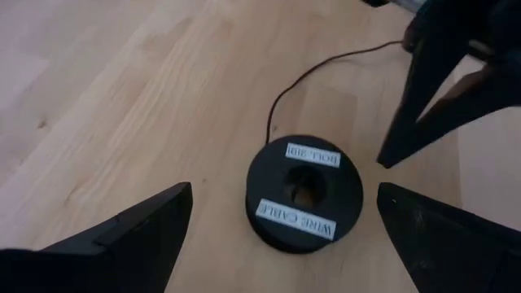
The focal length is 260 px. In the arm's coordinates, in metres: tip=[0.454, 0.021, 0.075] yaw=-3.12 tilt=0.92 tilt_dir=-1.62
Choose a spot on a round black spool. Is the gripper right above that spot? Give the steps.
Round black spool: at (326, 196)
Going straight down, the gripper lands at: (275, 219)
Gap right in the image ≈ 0.027 m
Gap up in the image ≈ 0.012 m
Image right, in the arm's axes = (cos(yaw), sin(yaw)) = (cos(-3.12), sin(-3.12)) = (-1.000, -0.022)
Image up, in the arm's axes = (-sin(yaw), cos(yaw)) = (0.022, -1.000)
Move = gap right × image right + gap up × image up = 0.027 × (-1.000, -0.022) + 0.012 × (0.022, -1.000) = (-0.027, -0.013) m
Goal = tip + move = (0.454, 0.021) + (-0.027, -0.013) = (0.427, 0.008) m
Distance to move = √((-0.027)² + (-0.013)²) = 0.030 m
Lined up (within 0.02 m)? 0.030 ≥ 0.02, so no
